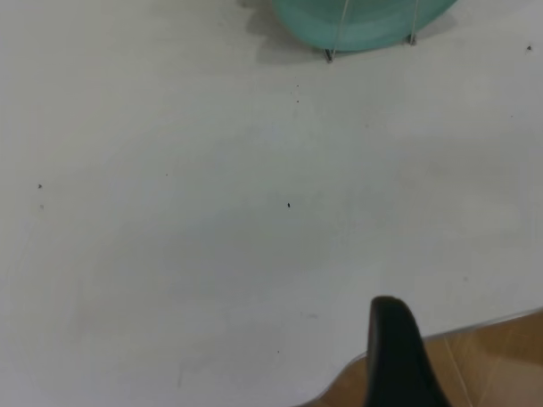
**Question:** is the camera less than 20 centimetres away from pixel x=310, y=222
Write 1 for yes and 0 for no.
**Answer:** 0

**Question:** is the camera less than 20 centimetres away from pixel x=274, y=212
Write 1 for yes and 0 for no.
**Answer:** 0

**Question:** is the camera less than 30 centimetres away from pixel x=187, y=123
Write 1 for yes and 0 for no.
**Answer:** 0

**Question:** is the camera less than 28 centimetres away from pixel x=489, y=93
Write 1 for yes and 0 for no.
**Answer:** 0

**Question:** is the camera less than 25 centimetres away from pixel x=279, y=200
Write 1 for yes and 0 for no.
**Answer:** 0

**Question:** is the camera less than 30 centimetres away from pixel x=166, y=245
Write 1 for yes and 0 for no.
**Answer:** 0

